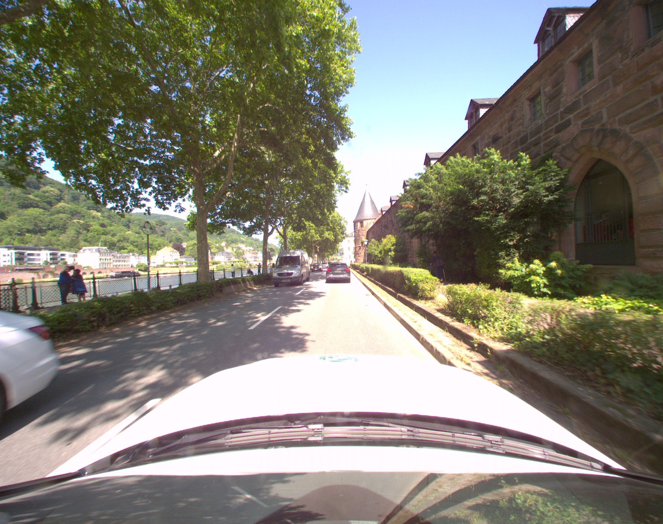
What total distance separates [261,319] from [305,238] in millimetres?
54132

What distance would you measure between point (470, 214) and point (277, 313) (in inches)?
339

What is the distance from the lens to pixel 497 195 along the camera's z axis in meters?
8.89

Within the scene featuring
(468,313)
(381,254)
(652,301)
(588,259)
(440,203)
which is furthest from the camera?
(381,254)

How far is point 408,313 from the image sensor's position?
251 inches

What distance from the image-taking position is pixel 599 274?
798cm

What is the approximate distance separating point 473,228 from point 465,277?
3365 mm

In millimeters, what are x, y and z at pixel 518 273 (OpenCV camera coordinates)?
(6303, 437, 8555)

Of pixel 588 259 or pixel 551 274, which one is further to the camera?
pixel 588 259

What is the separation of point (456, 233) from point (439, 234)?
1.73m

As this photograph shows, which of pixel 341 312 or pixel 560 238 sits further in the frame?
pixel 560 238

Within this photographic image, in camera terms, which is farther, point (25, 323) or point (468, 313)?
point (468, 313)

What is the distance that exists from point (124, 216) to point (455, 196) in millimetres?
22497

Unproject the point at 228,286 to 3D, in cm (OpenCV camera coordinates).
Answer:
(-600, 143, 1380)

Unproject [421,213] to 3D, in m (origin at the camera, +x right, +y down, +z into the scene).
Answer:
(4.20, -2.26, 12.14)

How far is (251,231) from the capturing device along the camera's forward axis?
4078cm

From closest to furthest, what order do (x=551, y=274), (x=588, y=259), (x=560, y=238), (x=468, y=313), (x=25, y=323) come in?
(x=25, y=323) < (x=468, y=313) < (x=551, y=274) < (x=588, y=259) < (x=560, y=238)

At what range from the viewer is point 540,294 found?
8160 millimetres

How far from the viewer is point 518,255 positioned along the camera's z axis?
9.34m

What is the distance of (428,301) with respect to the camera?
6792 mm

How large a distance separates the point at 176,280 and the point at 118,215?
6.43 meters

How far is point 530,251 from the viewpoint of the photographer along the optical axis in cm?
912

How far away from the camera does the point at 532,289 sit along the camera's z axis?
27.1 ft
